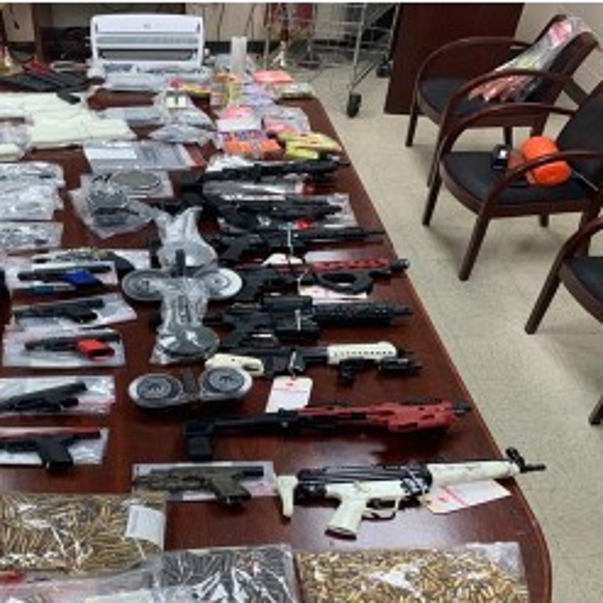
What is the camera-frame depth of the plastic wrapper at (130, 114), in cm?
315.7
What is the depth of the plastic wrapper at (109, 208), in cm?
247.3
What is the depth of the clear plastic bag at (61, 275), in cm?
213.9
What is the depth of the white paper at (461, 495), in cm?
156.9
